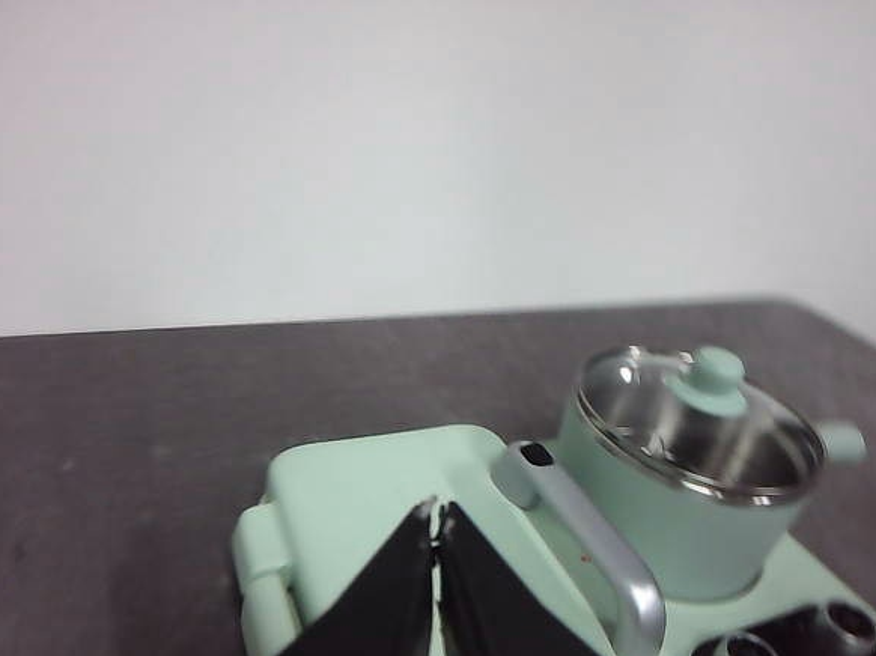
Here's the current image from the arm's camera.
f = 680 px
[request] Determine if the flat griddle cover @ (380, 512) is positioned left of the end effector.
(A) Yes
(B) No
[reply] A
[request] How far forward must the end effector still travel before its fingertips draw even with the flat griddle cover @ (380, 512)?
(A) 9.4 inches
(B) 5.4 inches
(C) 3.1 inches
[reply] A
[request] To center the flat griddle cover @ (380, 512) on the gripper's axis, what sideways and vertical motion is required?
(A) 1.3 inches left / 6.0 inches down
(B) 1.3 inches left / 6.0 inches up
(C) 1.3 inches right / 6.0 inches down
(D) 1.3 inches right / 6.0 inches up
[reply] A
